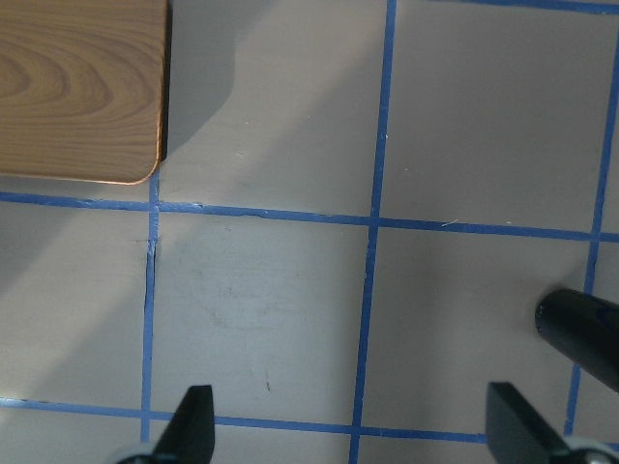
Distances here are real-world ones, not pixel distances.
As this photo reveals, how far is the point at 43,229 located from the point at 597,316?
1.835ft

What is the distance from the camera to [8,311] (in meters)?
0.500

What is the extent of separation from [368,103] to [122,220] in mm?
295

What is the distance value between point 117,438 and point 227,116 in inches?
15.23

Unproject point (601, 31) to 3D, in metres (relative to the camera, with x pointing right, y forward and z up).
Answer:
(0.300, 0.465, 0.209)

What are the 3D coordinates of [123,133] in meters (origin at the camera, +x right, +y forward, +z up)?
(-0.203, 0.475, 0.104)

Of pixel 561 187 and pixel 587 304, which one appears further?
pixel 561 187

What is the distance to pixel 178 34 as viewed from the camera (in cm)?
47.0

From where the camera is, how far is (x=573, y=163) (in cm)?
47.8

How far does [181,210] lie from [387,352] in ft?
0.907

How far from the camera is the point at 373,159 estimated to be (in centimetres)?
48.0

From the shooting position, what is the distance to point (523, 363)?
0.499 metres

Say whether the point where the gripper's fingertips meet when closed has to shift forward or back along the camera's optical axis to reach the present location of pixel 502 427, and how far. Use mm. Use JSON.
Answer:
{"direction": "back", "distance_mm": 27}

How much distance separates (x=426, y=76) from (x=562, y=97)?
146mm

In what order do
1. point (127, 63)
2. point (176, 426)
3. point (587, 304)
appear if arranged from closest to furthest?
point (176, 426), point (587, 304), point (127, 63)

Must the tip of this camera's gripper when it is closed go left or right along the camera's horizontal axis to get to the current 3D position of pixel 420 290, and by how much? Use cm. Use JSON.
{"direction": "right", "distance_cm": 10.5}

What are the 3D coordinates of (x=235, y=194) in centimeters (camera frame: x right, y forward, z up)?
(-8.5, 48.5, 4.0)

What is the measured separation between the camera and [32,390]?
50.9cm

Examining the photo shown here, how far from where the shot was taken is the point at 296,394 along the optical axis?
19.90 inches

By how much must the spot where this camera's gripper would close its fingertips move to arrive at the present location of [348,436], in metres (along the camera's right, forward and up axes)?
(0.028, 0.349, -0.176)

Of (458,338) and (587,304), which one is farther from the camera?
(458,338)

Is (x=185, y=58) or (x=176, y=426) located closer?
(x=176, y=426)

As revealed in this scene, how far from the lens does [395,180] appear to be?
48.2cm

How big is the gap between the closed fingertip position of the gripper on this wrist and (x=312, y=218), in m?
0.334

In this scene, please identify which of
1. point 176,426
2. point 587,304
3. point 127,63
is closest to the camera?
point 176,426

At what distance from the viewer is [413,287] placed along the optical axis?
49.3 cm

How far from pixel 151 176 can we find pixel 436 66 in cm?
32.6
